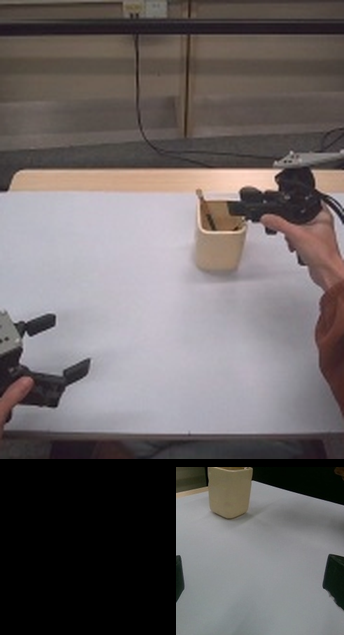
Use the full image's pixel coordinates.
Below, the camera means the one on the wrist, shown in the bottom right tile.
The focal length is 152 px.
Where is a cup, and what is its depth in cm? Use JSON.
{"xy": [230, 491], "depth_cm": 33.0}
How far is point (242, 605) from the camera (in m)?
0.191
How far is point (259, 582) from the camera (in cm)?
22.4
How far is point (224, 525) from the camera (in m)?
0.351
